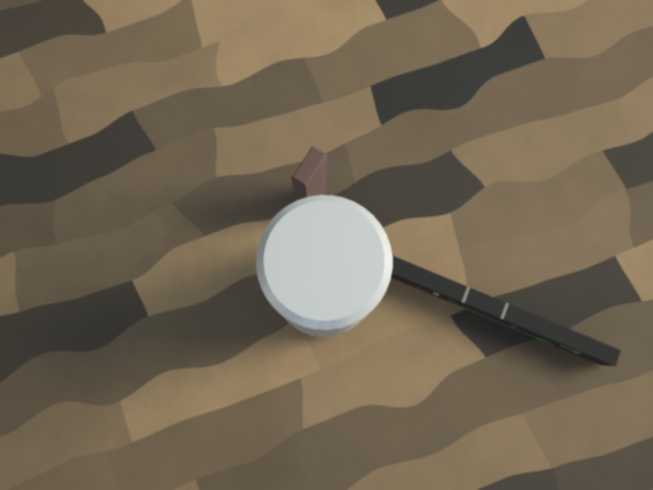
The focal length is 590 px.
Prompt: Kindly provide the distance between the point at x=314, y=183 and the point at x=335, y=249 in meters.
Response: 0.082

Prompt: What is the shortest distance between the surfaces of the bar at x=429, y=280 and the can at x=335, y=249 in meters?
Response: 0.008

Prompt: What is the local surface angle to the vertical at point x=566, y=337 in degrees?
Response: 90

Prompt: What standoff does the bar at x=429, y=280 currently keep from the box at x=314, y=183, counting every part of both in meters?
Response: 0.062

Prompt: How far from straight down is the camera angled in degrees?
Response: 11

